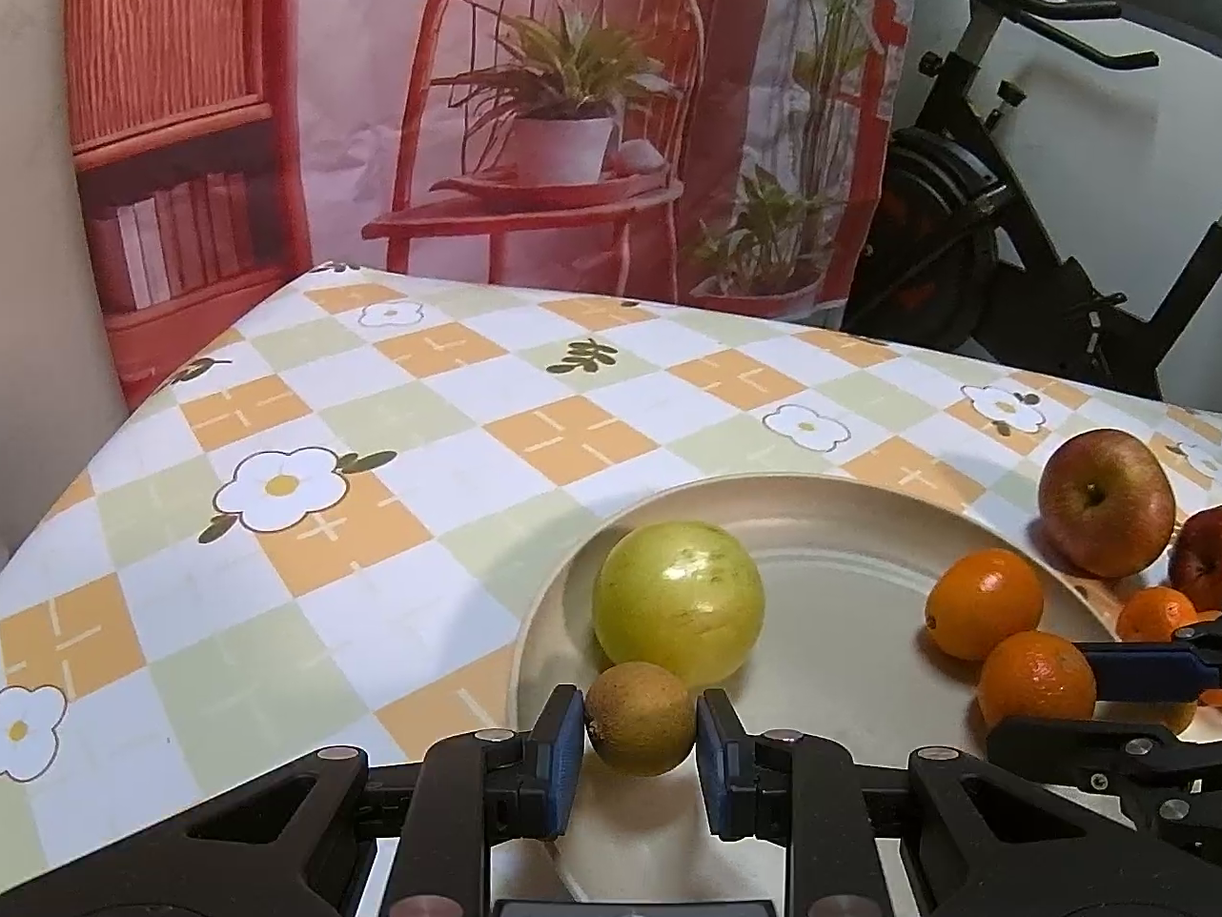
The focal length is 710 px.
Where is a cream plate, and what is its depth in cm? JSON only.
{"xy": [842, 663], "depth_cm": 21.2}
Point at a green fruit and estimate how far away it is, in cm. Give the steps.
Position in the image: (678, 599)
Edges: (600, 570), (760, 629)
Span in pixels = sqrt((760 - 600)**2 + (629 - 570)**2) = 171 px
Actual span ~ 4.5 cm
Distance = focal length * actual span / span in pixels = 710 * 4.5 / 171 = 18.7 cm
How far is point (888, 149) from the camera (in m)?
1.180
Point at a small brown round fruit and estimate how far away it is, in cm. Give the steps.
Position in the image: (641, 710)
Edges: (640, 662), (640, 775)
Span in pixels = 775 - 662 = 113 px
Actual span ~ 2.3 cm
Distance = focal length * actual span / span in pixels = 710 * 2.3 / 113 = 14.5 cm
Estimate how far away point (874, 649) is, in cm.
21.7
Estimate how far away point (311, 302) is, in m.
0.403
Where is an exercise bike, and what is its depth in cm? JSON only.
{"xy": [932, 280], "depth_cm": 125.0}
